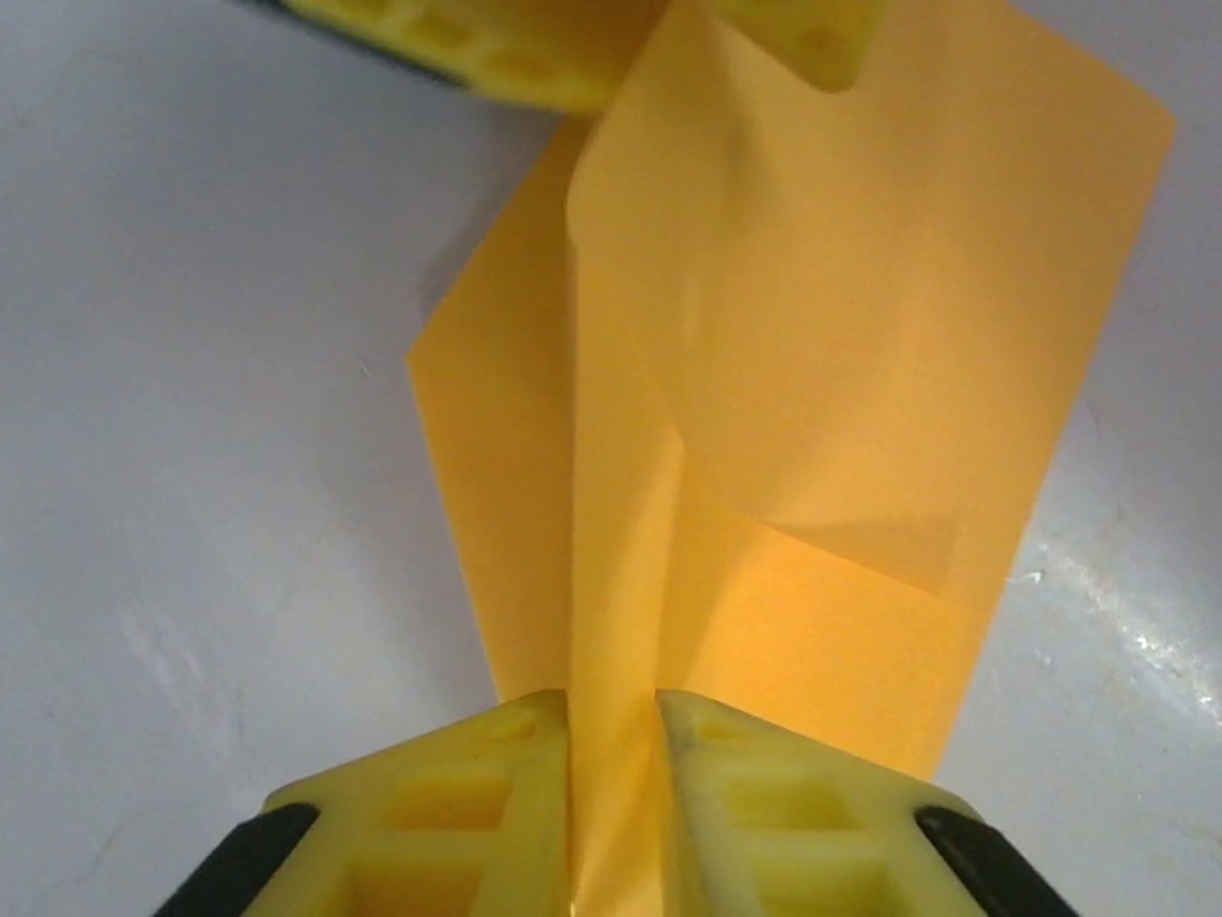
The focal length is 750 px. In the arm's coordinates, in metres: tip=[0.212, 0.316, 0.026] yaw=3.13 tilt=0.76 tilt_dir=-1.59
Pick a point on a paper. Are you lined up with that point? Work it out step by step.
Paper: pixel (837, 300)
Where the gripper would land if lowered straight down: (618, 726)
Error right in the image ~ 0.036 m
Error up in the image ~ 0.065 m
Image right, in the arm's axes = (cos(yaw), sin(yaw)) = (cos(3.13), sin(3.13)) = (-1.000, 0.012)
Image up, in the arm's axes = (-sin(yaw), cos(yaw)) = (-0.012, -1.000)
Move = error right * image right + error up * image up = 0.036 * (-1.000, 0.012) + 0.065 * (-0.012, -1.000) = (-0.037, -0.065) m
New position = tip + move = (0.212, 0.316) + (-0.037, -0.065) = (0.175, 0.251) m
Length of the move = sqrt((-0.037)**2 + (-0.065)**2) = 0.075 m
Lined up (within 0.02 m)? 0.075 >= 0.02, so no
